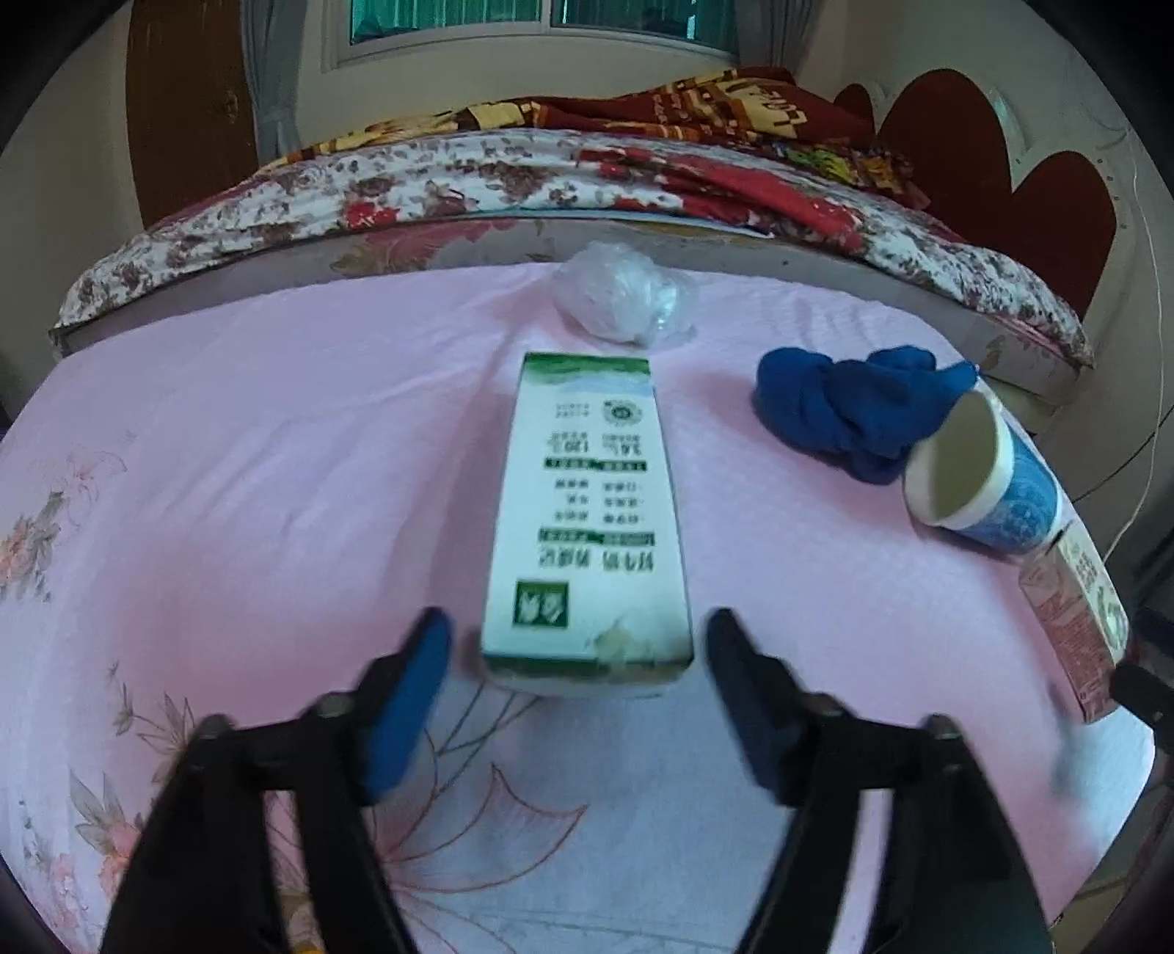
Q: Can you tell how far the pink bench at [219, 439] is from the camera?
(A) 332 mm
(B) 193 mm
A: (B) 193 mm
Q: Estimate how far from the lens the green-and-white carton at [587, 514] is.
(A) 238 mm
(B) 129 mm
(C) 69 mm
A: (B) 129 mm
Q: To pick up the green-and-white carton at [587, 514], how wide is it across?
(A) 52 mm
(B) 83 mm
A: (A) 52 mm
